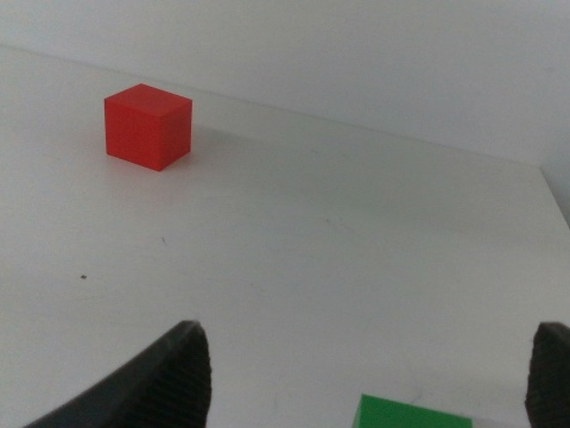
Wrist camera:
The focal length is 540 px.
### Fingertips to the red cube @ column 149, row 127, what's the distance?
approx 37.6 cm

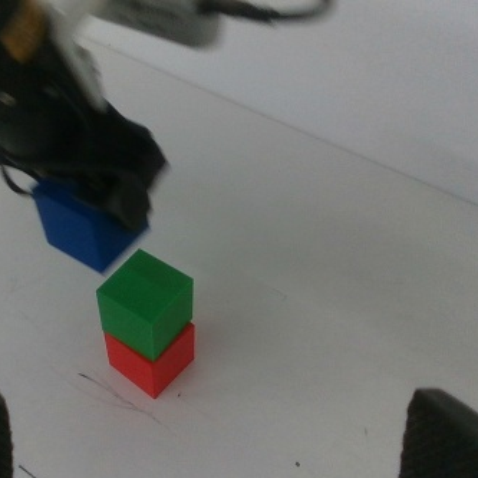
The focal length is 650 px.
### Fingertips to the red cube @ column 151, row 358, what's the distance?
approx 35.6 cm

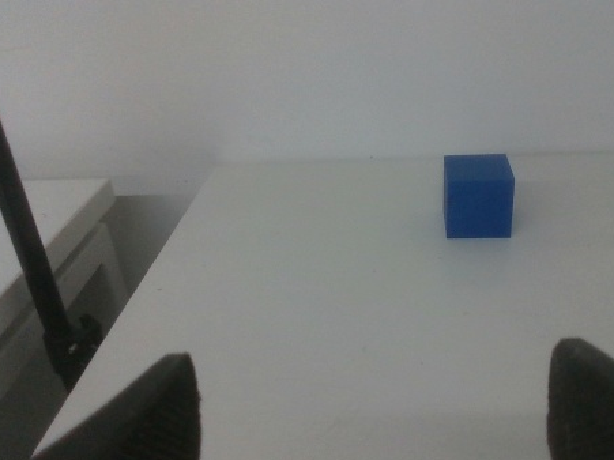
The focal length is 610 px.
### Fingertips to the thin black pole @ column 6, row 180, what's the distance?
approx 37.9 cm

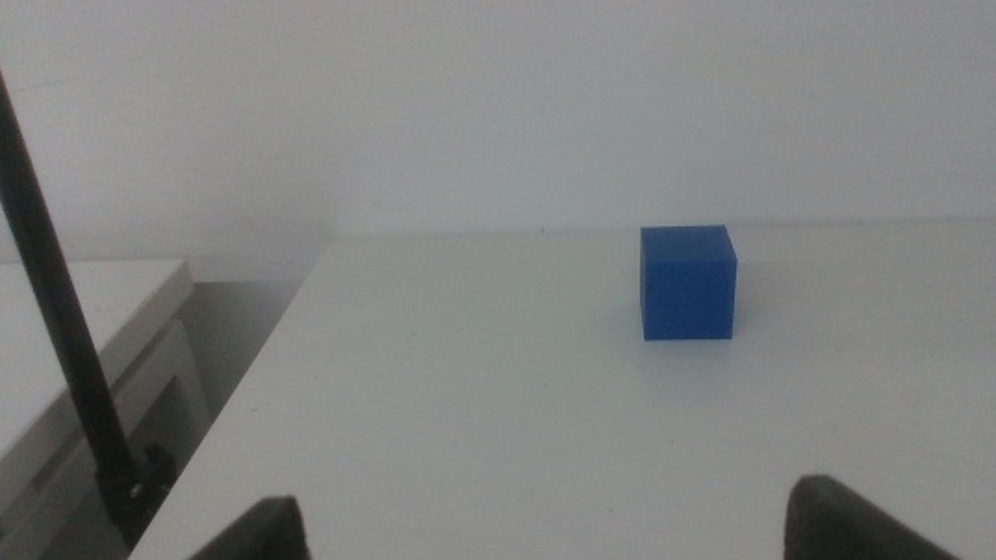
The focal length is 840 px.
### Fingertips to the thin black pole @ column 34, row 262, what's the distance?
approx 38.0 cm

